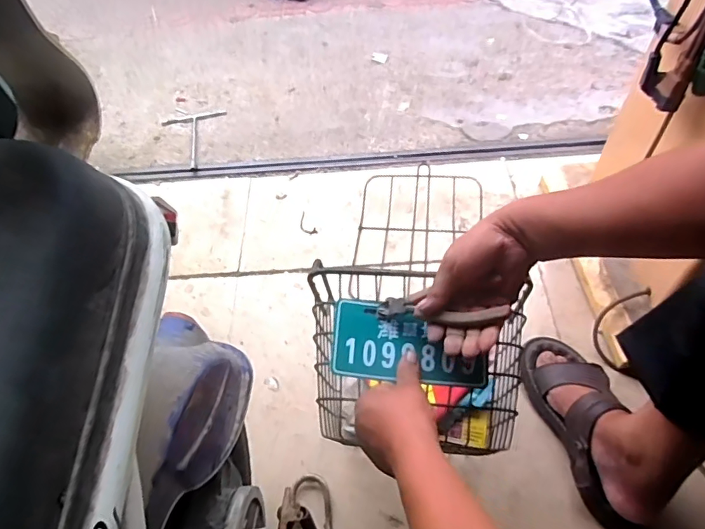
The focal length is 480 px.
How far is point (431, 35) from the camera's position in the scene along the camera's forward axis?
5.330 feet

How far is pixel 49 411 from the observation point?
20.1cm

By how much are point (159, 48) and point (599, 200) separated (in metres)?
1.82

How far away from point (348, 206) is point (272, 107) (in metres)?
0.51

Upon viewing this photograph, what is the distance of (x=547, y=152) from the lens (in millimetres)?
1143

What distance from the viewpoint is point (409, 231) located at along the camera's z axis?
3.279 feet

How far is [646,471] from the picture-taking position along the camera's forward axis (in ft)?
1.95

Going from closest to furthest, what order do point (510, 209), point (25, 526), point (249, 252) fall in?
point (25, 526) → point (510, 209) → point (249, 252)

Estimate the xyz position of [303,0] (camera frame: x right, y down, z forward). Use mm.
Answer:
(-204, -1094, 1993)

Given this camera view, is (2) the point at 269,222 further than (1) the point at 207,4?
No

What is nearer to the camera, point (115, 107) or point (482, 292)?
point (482, 292)

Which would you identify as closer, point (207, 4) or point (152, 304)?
point (152, 304)

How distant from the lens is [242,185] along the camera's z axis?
3.745ft

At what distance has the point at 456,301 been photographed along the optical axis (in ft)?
1.73

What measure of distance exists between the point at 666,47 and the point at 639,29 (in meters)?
1.25

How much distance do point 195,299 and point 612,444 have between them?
755mm

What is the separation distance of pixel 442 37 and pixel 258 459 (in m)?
1.45

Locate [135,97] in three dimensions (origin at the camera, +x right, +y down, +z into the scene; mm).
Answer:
(-695, -534, 1540)

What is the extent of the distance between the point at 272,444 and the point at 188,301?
35.6cm

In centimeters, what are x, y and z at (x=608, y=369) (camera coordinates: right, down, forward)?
(42.4, 17.3, 79.7)

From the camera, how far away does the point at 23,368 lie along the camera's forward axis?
0.20 metres

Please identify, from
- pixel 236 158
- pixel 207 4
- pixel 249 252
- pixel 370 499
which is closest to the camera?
pixel 370 499

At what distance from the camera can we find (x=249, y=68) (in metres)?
1.62
